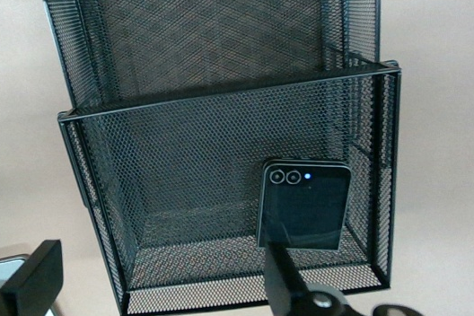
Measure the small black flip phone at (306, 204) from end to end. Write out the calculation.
Actual span ≈ 7.2 cm
Opposite edges: (260, 201), (346, 207)
Span in the image = √((346 - 260)² + (207 - 201)²) = 86 px
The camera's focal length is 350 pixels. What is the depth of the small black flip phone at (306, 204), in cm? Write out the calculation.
Depth = focal length · actual span / span in the image = 350 · 7.2 / 86 = 29.3 cm
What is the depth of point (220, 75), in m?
0.398
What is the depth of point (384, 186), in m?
0.285
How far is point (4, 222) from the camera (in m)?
0.468
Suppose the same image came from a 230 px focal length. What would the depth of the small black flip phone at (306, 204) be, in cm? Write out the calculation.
Depth = focal length · actual span / span in the image = 230 · 7.2 / 86 = 19.3 cm
